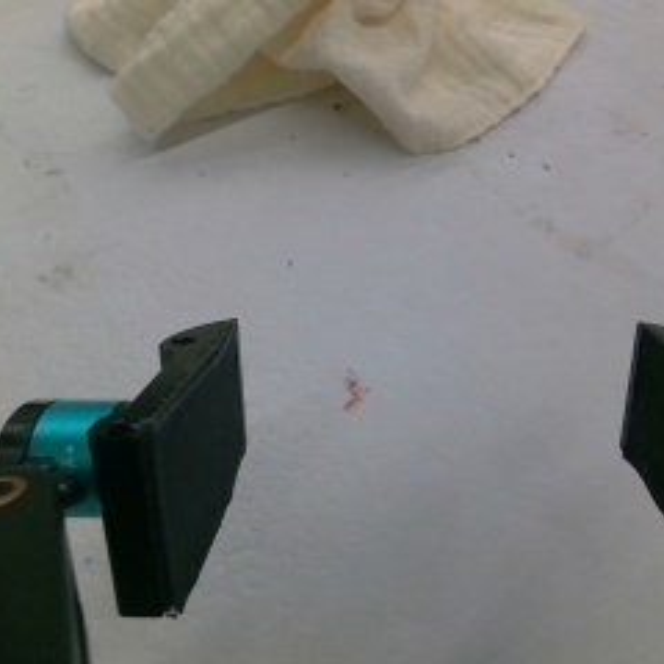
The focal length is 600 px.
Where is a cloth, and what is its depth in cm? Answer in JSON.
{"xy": [444, 62], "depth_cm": 25.4}
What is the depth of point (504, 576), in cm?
14.3
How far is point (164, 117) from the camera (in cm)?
23.2
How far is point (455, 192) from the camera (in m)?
0.223
